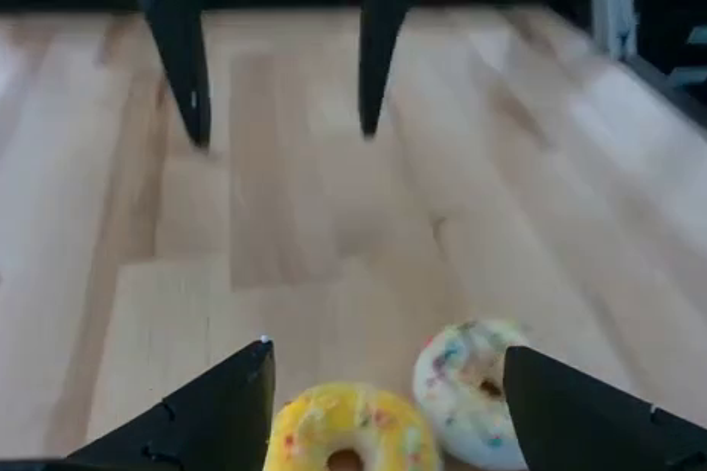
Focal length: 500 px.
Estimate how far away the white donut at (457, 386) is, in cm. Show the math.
Physical size ≈ 4.3 cm
Edge pixels: (469, 322), (469, 462)
Size in pixels = 462 - 322 = 140 px
Distance = focal length * physical size / size in pixels = 500 * 4.3 / 140 = 15.4 cm
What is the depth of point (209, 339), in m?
0.17
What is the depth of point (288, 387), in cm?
16.1
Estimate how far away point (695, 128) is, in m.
0.29
